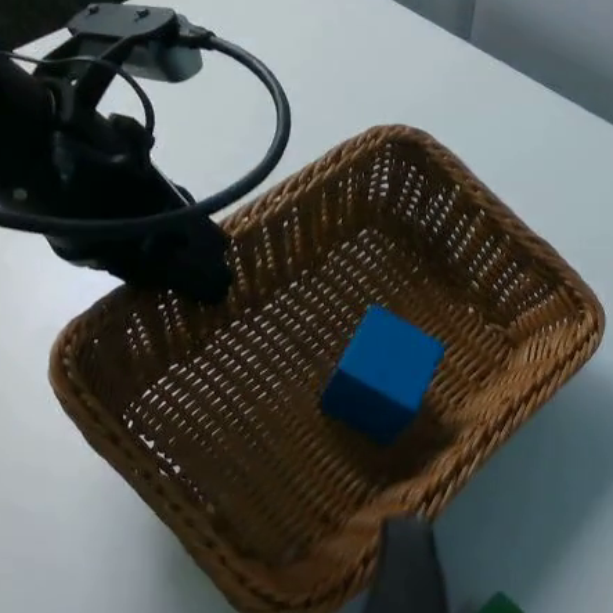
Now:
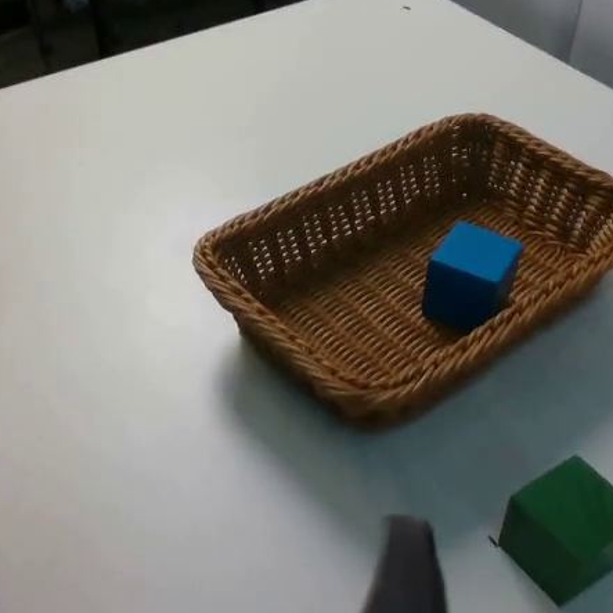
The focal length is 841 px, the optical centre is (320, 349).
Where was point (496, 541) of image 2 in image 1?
out of view
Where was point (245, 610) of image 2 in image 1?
out of view
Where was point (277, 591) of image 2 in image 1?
out of view
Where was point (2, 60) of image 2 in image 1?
out of view
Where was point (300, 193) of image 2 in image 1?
hidden
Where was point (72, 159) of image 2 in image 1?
out of view
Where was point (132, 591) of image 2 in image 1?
out of view
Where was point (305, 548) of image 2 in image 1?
out of view
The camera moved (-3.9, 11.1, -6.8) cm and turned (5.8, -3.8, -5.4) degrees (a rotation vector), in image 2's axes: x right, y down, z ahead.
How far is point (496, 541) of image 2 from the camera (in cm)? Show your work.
In image 1: out of view, so can't triangulate
Estimated depth ≈ 48.6 cm
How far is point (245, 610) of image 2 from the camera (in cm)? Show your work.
In image 1: out of view, so can't triangulate
Estimated depth ≈ 45.3 cm
